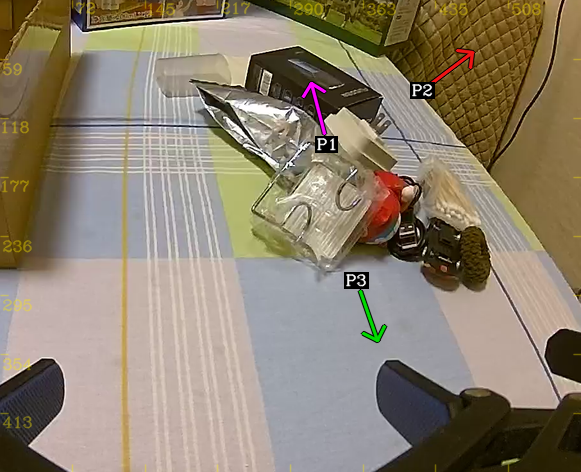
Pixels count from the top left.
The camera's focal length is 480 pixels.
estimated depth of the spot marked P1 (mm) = 471
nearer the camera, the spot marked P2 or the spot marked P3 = spot marked P3
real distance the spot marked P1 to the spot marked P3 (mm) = 278
